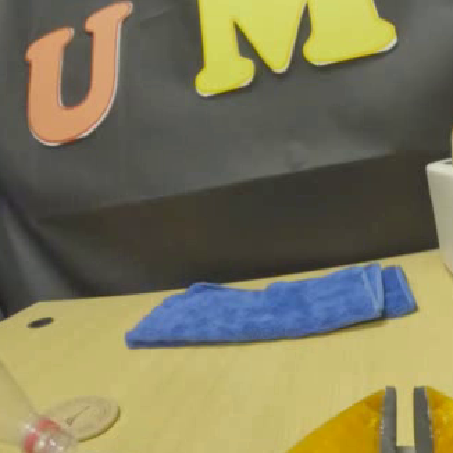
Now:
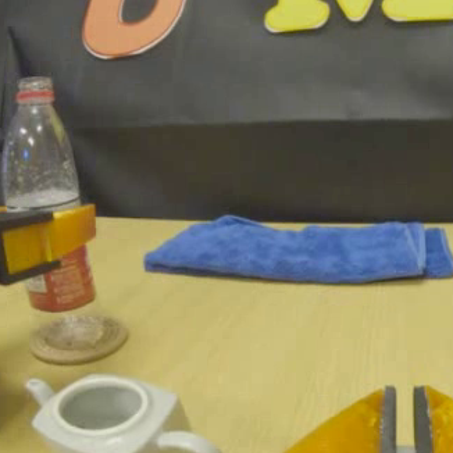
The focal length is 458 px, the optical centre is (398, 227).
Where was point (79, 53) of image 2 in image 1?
[30, 143]
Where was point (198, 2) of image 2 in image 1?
[129, 75]
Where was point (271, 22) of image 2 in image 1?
[202, 86]
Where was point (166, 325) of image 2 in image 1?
[150, 400]
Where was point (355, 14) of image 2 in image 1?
[279, 65]
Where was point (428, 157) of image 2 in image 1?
[378, 194]
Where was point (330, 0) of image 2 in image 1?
[252, 55]
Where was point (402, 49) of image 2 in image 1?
[331, 91]
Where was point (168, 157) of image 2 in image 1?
[133, 230]
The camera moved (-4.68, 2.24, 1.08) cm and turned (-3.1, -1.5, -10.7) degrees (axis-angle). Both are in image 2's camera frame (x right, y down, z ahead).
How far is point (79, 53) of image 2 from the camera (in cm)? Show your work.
Same point in image 1: (30, 143)
Lens distortion: too large to triangulate
Estimated depth: about 77.6 cm
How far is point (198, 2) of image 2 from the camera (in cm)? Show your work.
Same point in image 1: (129, 75)
Lens distortion: too large to triangulate
Estimated depth: about 73.0 cm
